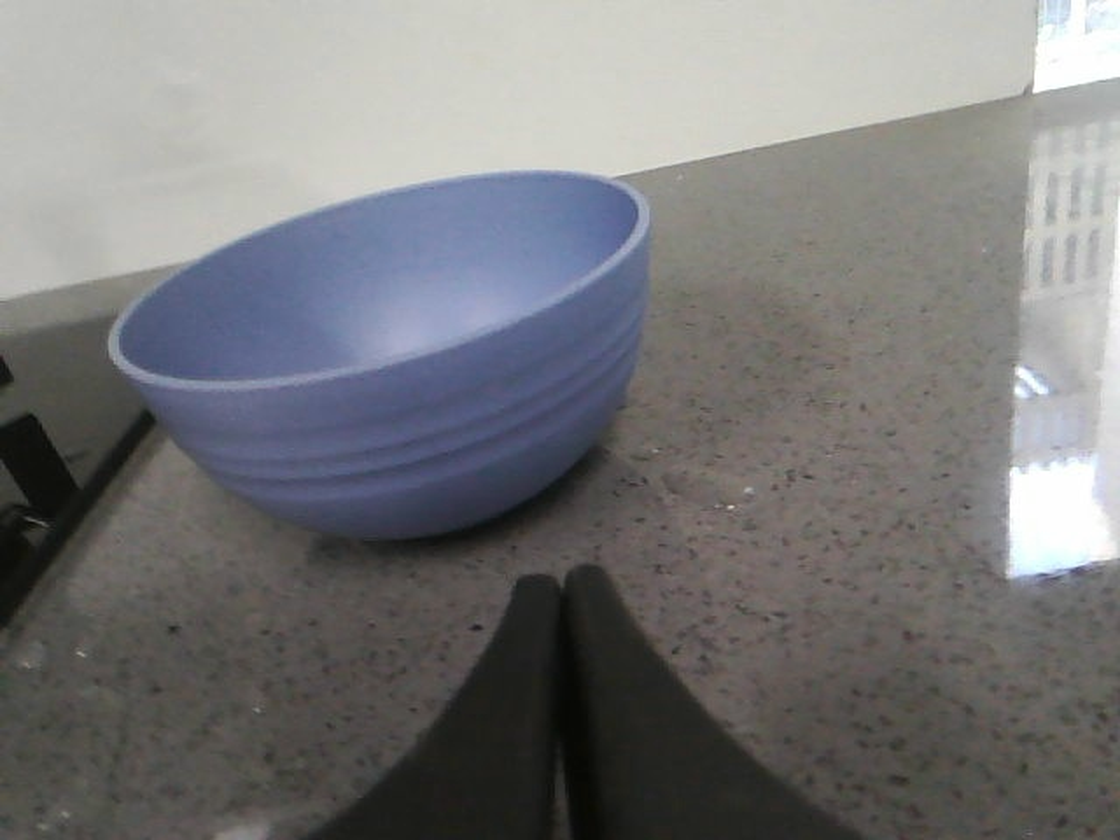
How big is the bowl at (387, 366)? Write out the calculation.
Real span ≈ 12.2 cm
Edges: (168, 432), (646, 295)
Span in the image = √((646 − 168)² + (432 − 295)²) = 497 px
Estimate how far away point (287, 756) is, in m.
0.19
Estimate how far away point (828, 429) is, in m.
0.26
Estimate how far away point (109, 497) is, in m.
0.30
